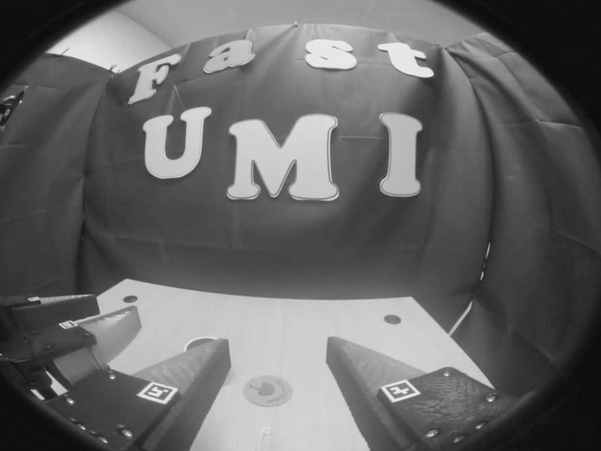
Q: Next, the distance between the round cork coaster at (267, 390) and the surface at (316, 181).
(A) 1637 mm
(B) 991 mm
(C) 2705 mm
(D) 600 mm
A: D
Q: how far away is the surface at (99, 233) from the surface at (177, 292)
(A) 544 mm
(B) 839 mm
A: A
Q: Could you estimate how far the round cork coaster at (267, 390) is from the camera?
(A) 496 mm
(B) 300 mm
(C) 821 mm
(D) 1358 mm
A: B
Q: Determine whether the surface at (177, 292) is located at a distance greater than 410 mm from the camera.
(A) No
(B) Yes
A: B
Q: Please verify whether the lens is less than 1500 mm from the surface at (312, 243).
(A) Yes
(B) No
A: A
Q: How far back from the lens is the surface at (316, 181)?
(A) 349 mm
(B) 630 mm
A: B
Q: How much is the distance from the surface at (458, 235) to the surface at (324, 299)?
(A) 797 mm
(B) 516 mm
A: B
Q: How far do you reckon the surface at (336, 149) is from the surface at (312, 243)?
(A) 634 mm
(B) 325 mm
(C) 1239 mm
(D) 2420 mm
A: B
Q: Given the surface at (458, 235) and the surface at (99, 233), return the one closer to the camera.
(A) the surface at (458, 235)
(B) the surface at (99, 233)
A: A
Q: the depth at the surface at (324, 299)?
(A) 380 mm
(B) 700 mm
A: B
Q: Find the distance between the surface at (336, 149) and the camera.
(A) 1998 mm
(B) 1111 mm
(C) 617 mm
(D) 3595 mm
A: C
